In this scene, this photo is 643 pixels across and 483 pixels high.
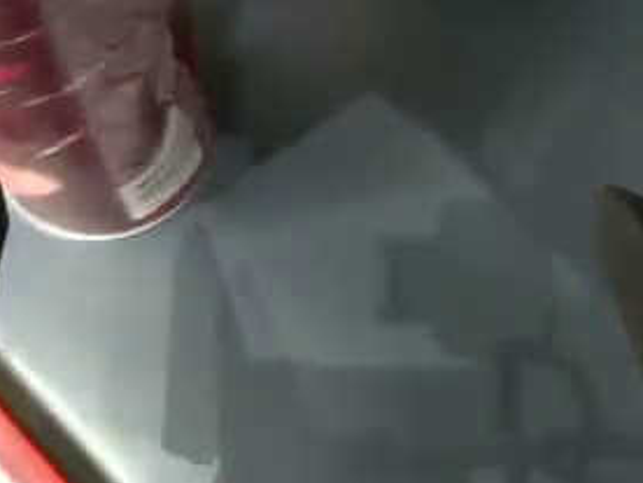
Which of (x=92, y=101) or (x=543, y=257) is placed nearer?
(x=92, y=101)

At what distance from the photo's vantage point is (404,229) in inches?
9.54

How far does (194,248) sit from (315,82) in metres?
0.069

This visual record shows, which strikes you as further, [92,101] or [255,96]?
[255,96]

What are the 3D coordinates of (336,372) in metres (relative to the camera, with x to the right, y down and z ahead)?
(0.004, 0.039, 0.229)

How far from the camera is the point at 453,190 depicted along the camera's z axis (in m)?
0.247

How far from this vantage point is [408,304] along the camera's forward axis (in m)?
0.236

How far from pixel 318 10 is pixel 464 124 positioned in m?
0.063

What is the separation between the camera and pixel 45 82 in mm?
129

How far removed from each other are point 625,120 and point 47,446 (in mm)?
211

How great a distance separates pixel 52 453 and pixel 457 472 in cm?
11.8

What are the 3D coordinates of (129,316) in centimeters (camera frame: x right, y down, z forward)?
(-5.9, 2.3, 22.7)

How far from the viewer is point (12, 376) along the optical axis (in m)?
0.219

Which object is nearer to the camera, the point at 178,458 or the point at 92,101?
the point at 92,101

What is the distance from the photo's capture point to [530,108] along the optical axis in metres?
0.258

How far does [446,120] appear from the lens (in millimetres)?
253

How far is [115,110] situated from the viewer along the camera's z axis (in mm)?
150

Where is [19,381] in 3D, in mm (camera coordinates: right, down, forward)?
(-90, 42, 220)

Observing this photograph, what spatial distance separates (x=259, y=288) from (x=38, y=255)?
0.069 meters

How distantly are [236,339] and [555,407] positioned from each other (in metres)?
0.097

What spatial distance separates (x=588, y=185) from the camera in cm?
25.3
